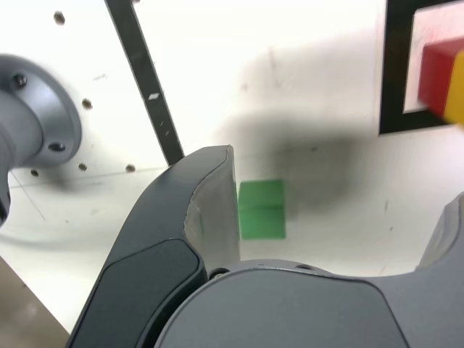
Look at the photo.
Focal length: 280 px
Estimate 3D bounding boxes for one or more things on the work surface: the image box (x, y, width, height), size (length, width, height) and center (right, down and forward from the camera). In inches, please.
1. green block: [239, 181, 47, 58]; [1.5, 1.5, 1.6]; [1.1, 1.2, 10.3] in

